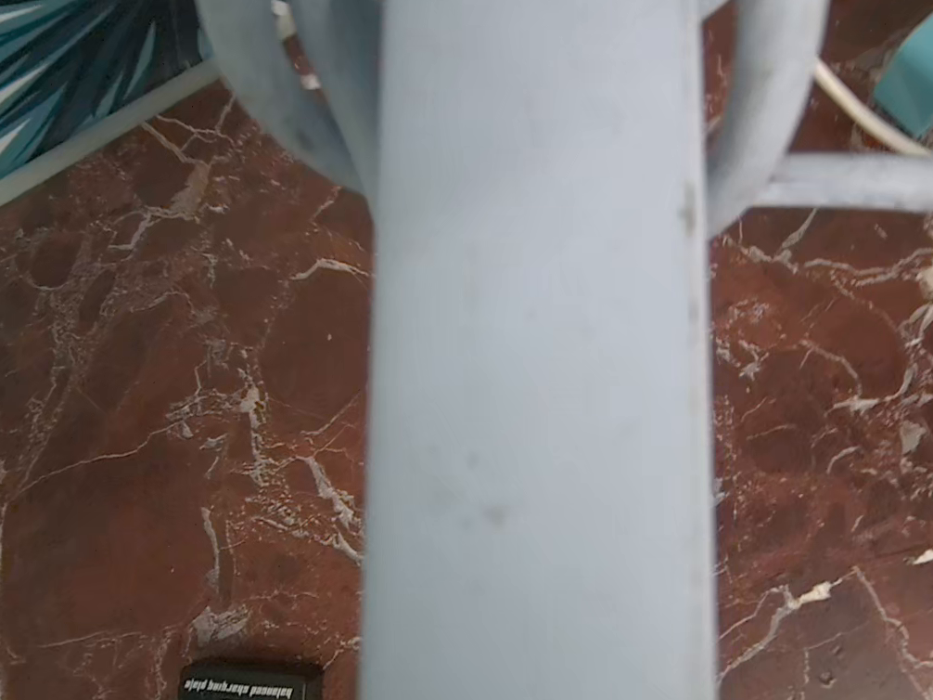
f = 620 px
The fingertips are 21.8 centimetres off the floor.
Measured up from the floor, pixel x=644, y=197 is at 27.1 centimetres.
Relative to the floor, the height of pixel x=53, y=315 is 0.0 centimetres.
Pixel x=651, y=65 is 27.2 centimetres above the floor.
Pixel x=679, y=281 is 26.9 centimetres above the floor.
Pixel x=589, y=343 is 27.1 centimetres above the floor.
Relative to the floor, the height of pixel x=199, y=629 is 0.0 centimetres.
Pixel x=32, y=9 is 6.4 centimetres above the floor.
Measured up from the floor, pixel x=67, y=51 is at 3.4 centimetres.
